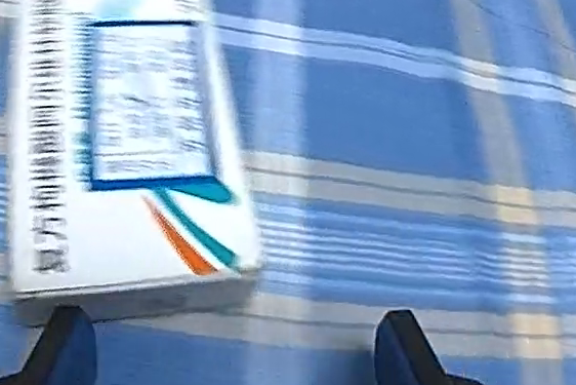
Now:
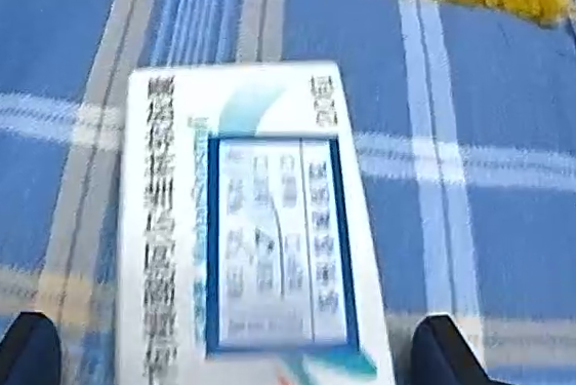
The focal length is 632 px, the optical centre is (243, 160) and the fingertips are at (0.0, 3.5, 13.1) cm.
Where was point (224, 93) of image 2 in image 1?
out of view
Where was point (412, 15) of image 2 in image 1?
out of view
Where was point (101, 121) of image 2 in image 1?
out of view
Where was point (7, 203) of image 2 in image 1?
out of view
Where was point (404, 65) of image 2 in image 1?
out of view
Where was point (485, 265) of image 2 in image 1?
[315, 118]
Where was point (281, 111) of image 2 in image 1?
[154, 2]
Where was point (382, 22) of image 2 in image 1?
out of view
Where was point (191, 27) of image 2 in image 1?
out of view
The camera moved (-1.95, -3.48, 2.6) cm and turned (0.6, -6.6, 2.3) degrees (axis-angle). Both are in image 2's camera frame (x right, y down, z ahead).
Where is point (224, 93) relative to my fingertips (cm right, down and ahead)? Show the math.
In image 1: out of view, so can't triangulate
Estimated depth: about 13.8 cm
Right of the camera = (x - centre x) * depth / focal length = (224 - 243) * 13.8 / 632 = -0.4 cm
Down from the camera = (y - centre y) * depth / focal length = (93 - 160) * 13.8 / 632 = -1.5 cm
From the fingertips = (right, down, depth) - fingertips = (-0.4, -1.5, 13.8) - (0.0, 3.5, 13.1) = (-0.4, -5.0, 0.7) cm
Between the fingers? no
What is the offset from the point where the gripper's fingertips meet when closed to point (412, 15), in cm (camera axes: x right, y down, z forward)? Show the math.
In image 1: out of view, so can't triangulate
Estimated depth: about 18.3 cm
Right of the camera: about 5.1 cm
Down from the camera: about -4.4 cm
From the fingertips = (right, down, depth) - fingertips = (5.1, -4.4, 18.3) - (0.0, 3.5, 13.1) = (5.1, -7.9, 5.2) cm
Between the fingers? no
